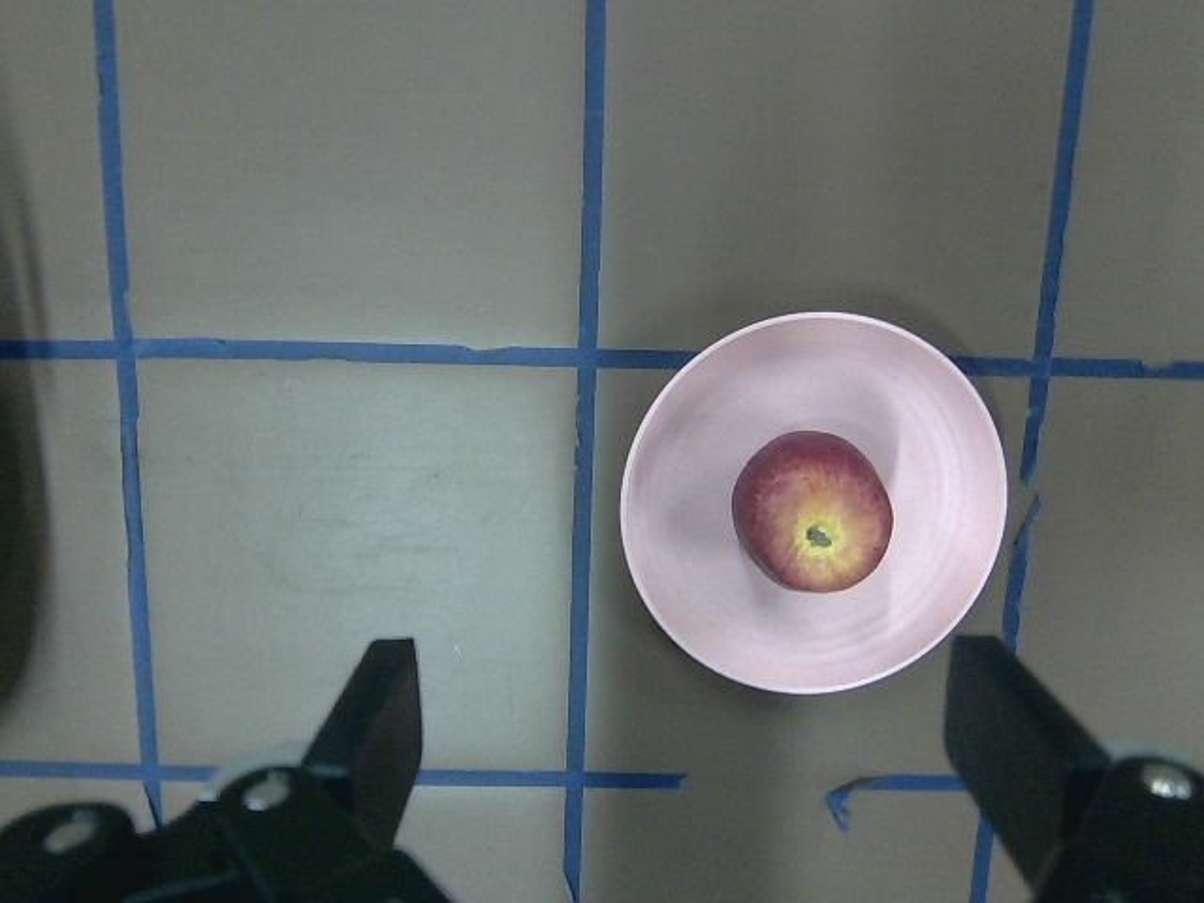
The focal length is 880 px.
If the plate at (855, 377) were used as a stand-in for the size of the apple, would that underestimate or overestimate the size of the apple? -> overestimate
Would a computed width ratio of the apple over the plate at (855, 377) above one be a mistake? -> yes
